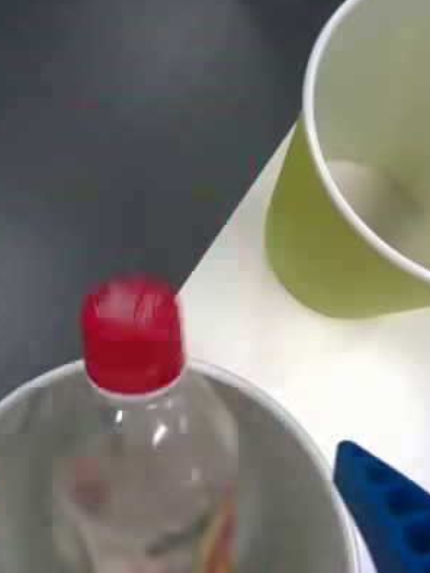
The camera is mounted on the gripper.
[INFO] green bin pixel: column 345, row 253
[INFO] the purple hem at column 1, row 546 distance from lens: no purple hem in view
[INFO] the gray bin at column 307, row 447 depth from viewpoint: 11.0 inches
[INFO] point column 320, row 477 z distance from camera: 11.0 inches
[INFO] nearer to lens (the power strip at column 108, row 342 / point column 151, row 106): not found
